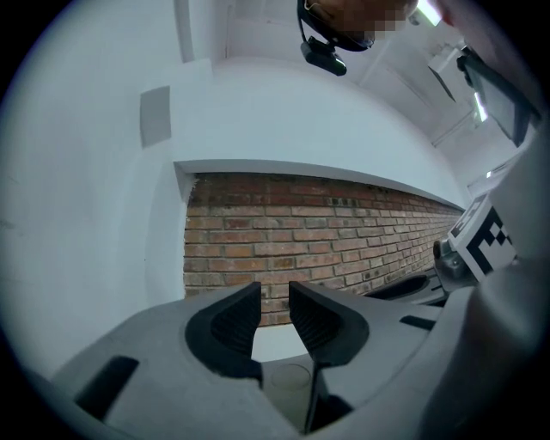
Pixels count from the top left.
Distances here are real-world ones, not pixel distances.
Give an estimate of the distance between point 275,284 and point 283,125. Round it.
70 cm
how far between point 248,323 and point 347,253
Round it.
63 cm
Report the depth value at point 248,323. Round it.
9 cm
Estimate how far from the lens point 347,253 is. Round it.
58 cm
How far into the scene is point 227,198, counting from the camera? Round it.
56 cm
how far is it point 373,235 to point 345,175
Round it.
38 cm
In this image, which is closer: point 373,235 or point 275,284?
point 275,284
